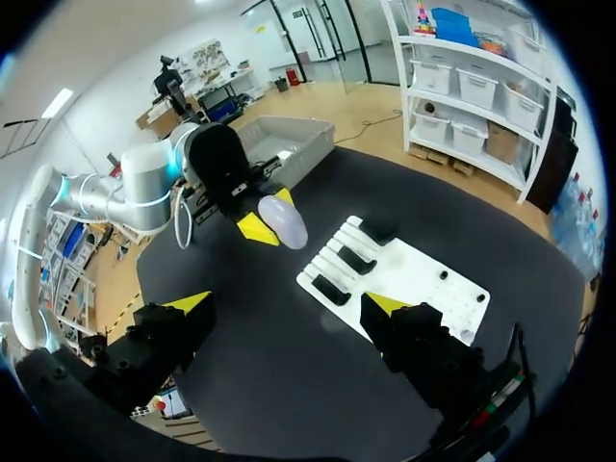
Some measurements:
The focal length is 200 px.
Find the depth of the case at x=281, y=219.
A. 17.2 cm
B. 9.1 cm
A. 17.2 cm
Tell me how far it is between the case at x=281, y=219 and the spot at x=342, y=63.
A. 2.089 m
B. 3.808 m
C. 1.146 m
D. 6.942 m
B. 3.808 m
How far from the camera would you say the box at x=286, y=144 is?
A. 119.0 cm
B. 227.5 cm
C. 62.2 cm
C. 62.2 cm
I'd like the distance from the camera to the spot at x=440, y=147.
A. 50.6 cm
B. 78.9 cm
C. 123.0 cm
C. 123.0 cm
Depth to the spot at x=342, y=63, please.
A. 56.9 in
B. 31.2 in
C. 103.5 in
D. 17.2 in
C. 103.5 in
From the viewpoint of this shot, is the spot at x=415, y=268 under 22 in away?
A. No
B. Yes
B. Yes
